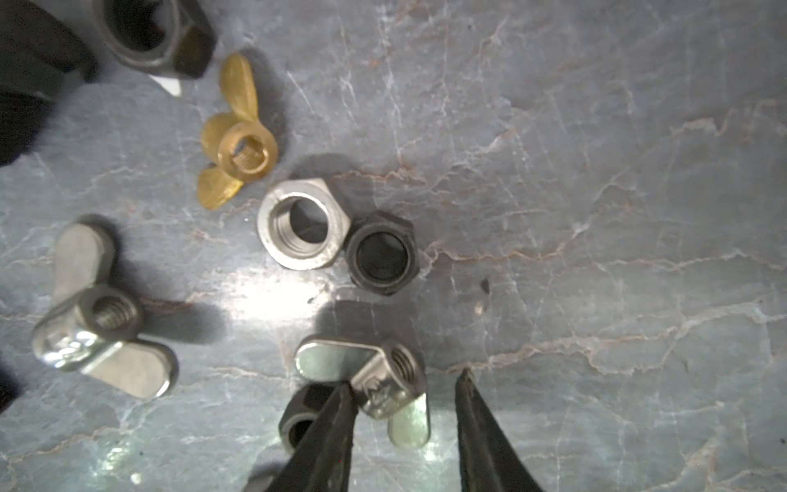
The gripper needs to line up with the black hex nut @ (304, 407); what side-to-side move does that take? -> Roughly 1.3 inches to the left for the black hex nut @ (304, 407).
